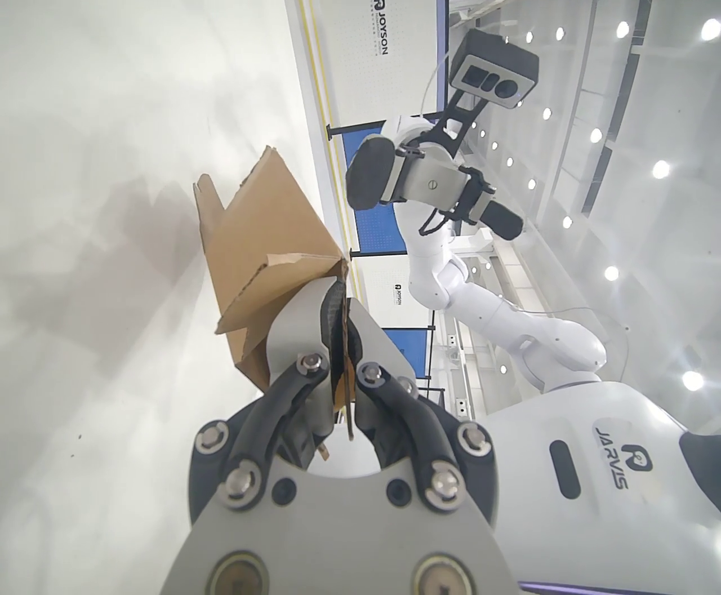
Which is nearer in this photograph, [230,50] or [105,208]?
[105,208]

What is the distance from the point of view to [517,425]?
1.284 ft

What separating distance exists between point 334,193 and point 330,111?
771mm

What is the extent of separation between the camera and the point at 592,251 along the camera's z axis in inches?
156.34

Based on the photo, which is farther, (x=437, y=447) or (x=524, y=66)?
(x=524, y=66)

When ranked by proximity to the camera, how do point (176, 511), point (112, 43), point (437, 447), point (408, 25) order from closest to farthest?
point (437, 447), point (112, 43), point (176, 511), point (408, 25)

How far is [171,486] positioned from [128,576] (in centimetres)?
6.7

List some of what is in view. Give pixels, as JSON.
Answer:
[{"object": "carton", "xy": [264, 259]}]

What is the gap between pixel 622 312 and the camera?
11.510 feet

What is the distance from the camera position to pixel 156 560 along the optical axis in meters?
0.204

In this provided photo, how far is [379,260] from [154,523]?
3.713 meters

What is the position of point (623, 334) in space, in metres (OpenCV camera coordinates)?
(3.848, 0.441, 3.467)

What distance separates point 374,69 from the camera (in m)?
2.272

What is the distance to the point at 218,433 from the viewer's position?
0.070 meters

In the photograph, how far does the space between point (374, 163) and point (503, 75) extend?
4.78 inches

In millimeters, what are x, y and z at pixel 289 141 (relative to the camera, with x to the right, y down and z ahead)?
(-98, -287, 470)

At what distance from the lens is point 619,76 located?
311.6 centimetres

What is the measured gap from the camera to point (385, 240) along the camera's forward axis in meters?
3.396
